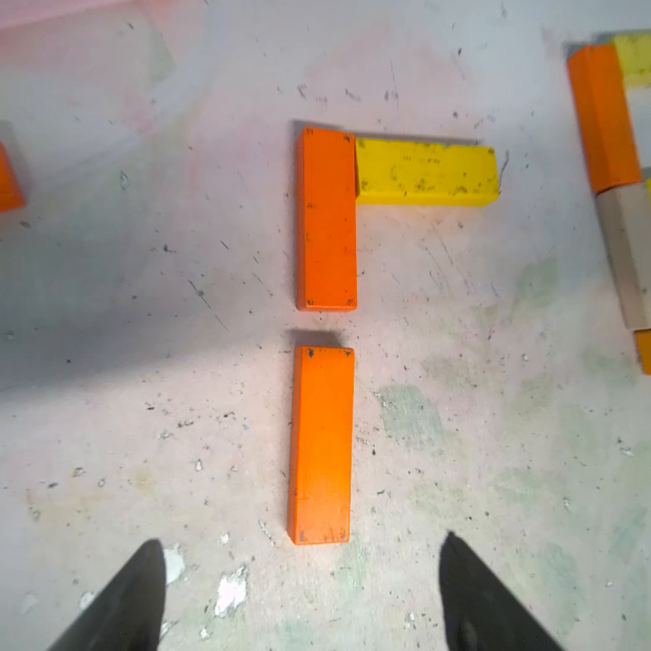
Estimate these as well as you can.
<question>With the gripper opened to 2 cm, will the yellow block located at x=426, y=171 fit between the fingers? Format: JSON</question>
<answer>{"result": false}</answer>
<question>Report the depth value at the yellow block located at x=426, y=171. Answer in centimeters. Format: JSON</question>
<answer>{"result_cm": 22}</answer>
